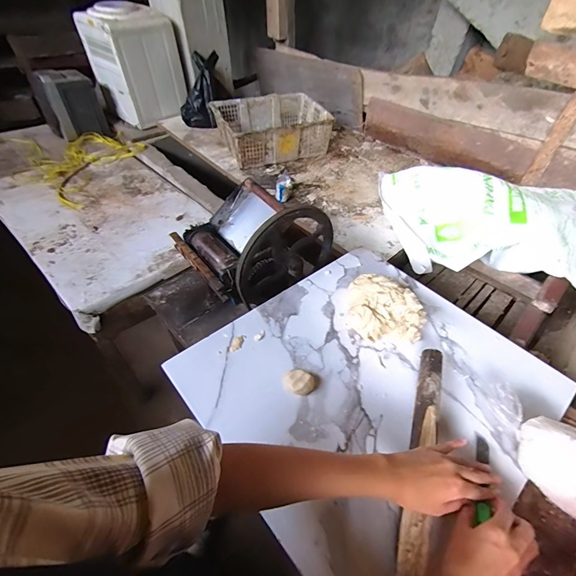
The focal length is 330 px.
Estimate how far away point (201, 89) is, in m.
1.520
